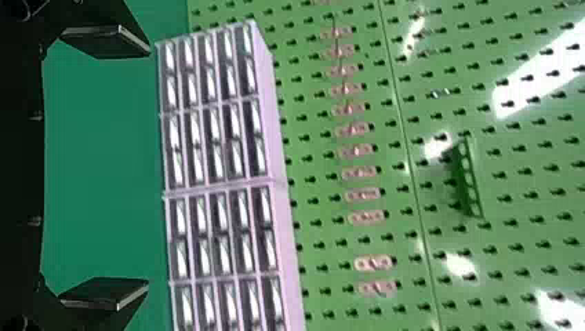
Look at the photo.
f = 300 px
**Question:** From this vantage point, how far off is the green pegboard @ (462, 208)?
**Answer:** 62.3 centimeters

